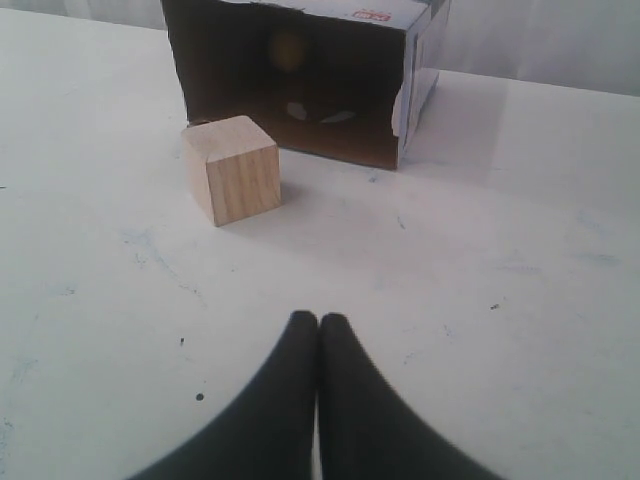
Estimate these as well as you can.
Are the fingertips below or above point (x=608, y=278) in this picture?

In the picture, the fingertips are below point (x=608, y=278).

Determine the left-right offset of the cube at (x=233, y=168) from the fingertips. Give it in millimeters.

My estimate is 61 millimeters to the left.

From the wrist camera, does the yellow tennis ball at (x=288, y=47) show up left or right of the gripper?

From what I can see, left.

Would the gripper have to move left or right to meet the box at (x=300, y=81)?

Left, as far as I can tell.

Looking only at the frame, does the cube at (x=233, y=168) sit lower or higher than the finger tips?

The cube at (x=233, y=168) is higher in the frame.

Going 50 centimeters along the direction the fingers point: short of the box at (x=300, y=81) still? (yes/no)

no

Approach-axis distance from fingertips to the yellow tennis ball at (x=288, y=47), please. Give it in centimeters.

About 36.7 centimeters.

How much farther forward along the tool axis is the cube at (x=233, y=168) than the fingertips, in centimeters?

Around 26.5 centimeters forward.

